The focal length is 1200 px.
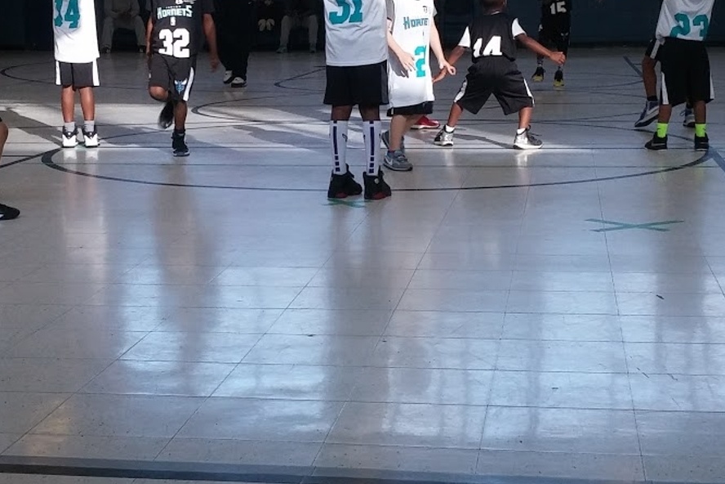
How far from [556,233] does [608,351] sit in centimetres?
196

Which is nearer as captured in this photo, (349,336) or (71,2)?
(349,336)

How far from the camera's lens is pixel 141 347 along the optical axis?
164 inches

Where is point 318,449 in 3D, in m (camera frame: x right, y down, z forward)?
(-0.12, 0.55, 3.18)

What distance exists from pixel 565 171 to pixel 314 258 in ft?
9.47

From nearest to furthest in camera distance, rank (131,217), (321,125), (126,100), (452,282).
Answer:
(452,282) < (131,217) < (321,125) < (126,100)

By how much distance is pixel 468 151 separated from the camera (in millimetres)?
8880

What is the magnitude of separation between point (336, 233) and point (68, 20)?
3.88m

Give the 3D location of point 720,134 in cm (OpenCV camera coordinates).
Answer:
(284, -85, 956)

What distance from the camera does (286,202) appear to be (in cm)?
691

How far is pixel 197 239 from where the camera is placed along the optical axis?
19.4 feet

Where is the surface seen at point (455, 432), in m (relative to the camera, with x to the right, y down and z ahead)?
(0.25, 0.52, 3.29)

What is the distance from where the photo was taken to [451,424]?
3.34 meters

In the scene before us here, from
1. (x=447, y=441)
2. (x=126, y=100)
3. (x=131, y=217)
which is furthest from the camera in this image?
(x=126, y=100)

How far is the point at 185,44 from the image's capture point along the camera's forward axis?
339 inches

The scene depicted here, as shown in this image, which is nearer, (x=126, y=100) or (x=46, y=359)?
(x=46, y=359)

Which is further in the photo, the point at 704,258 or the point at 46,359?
the point at 704,258

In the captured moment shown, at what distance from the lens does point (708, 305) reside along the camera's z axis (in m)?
4.57

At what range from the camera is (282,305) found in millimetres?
4687

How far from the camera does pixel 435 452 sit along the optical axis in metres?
3.14

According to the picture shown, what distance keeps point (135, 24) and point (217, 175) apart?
16.0 m

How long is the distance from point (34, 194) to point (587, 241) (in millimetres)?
3399

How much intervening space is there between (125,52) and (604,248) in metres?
18.8
